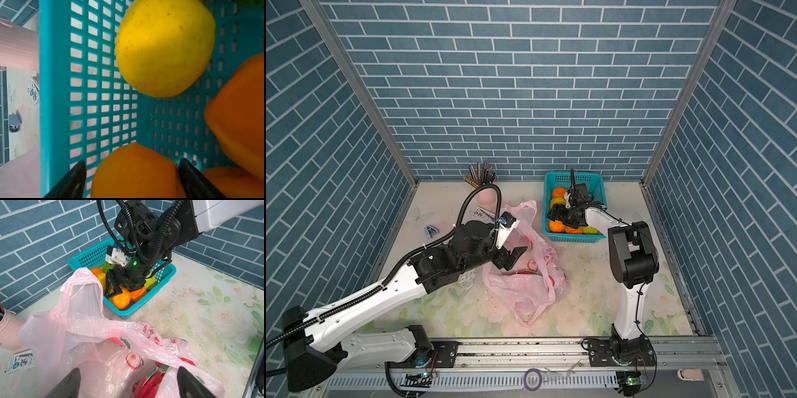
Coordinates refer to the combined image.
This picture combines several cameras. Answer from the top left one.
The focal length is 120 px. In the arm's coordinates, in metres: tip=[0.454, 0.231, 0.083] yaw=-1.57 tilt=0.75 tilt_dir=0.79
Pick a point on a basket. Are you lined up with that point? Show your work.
Basket: at (55, 80)
Where the gripper would land if it went straight down: (157, 143)
Offset right in the image ~ -0.034 m
Offset up in the image ~ 0.062 m
Image right, in the arm's axes = (cos(yaw), sin(yaw)) = (cos(-1.57), sin(-1.57)) = (0.001, -1.000)
Image up, in the arm's axes = (-sin(yaw), cos(yaw)) = (1.000, 0.001)
Move = offset right * image right + offset up * image up = -0.034 * (0.001, -1.000) + 0.062 * (1.000, 0.001) = (0.062, 0.034) m
Target = tip + move = (0.454, 0.231) + (0.062, 0.034) = (0.516, 0.265) m
Length of the move = sqrt(0.062**2 + 0.034**2) = 0.071 m
Lined up (within 0.02 m)? 0.071 >= 0.02, so no
